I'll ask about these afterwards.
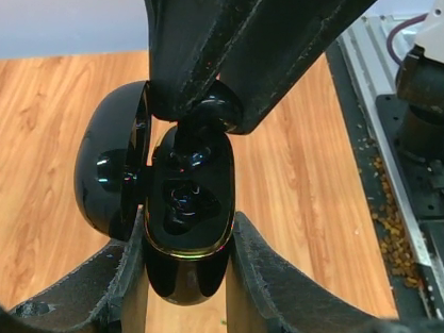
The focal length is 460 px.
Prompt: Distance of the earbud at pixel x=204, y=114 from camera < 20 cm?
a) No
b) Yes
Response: b)

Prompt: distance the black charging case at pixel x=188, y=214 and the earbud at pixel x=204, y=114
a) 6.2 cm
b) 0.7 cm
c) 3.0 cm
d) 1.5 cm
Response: c)

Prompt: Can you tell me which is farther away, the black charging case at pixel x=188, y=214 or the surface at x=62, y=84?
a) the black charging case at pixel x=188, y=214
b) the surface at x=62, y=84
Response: b)

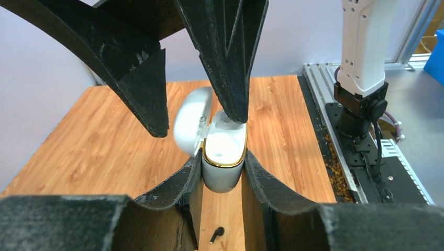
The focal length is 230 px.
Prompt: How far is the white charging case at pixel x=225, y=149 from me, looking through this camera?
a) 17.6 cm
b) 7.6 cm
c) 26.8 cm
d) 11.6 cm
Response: d)

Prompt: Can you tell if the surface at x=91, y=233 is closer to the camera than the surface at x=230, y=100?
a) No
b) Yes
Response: b)

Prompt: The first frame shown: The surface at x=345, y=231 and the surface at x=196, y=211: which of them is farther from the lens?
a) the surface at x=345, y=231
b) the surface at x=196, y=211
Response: a)

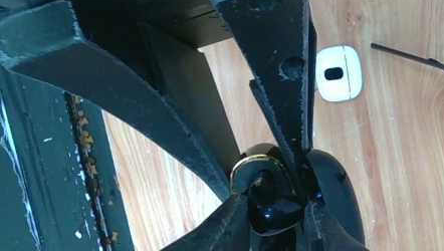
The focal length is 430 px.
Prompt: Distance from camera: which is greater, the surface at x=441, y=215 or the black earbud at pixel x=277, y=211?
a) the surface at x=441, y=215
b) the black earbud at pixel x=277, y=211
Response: a)

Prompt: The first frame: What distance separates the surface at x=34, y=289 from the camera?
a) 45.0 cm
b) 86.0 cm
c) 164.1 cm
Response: a)

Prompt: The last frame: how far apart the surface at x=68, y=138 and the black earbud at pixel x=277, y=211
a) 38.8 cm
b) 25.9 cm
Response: a)

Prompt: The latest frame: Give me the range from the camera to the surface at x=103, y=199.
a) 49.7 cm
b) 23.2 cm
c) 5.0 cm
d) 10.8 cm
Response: a)

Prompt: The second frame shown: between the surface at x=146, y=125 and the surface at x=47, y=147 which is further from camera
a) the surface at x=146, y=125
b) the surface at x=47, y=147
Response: b)

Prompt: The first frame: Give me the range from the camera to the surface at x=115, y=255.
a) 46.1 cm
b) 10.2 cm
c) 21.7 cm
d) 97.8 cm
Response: b)

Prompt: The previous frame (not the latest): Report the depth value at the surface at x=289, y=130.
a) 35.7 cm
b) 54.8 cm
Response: b)

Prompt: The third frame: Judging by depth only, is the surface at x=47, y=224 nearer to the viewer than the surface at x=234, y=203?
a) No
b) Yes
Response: a)

